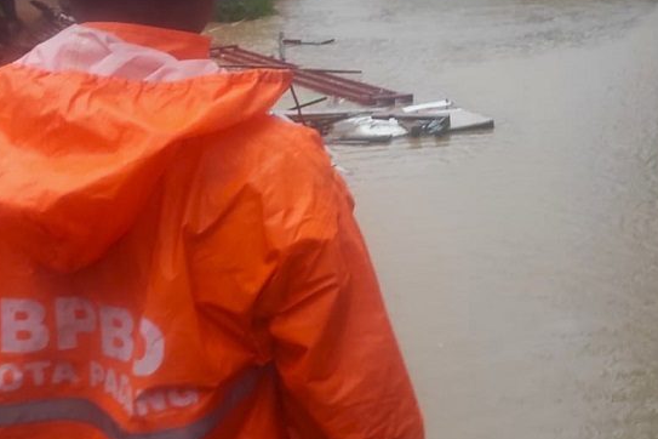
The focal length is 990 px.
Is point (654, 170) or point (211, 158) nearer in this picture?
point (211, 158)

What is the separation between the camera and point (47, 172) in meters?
1.00

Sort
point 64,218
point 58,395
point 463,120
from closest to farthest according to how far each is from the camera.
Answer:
point 64,218, point 58,395, point 463,120

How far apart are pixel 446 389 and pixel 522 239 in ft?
6.27

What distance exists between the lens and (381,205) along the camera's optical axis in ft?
21.8

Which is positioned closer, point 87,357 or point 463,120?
point 87,357

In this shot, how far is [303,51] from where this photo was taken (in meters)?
13.9

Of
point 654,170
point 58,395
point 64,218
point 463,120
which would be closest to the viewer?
point 64,218

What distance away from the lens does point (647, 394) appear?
3.94 metres

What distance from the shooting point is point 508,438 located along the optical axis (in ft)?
12.1

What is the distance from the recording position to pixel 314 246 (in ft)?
3.25

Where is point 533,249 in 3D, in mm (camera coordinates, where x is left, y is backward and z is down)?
(-1137, -5595, 164)

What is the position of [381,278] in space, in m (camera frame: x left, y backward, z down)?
(-0.27, -5.21, 0.31)

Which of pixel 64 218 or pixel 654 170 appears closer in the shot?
pixel 64 218

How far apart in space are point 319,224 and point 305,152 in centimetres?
9

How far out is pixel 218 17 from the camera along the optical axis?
60.2 ft

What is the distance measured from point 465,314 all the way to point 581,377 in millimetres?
794

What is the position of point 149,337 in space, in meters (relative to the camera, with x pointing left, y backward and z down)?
(0.19, -1.04, 0.12)

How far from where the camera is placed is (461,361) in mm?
4292

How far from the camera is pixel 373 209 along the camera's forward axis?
6.55 meters

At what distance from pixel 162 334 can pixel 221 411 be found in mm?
115

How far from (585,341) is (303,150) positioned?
3.63 meters

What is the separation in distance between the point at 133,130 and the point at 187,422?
32cm
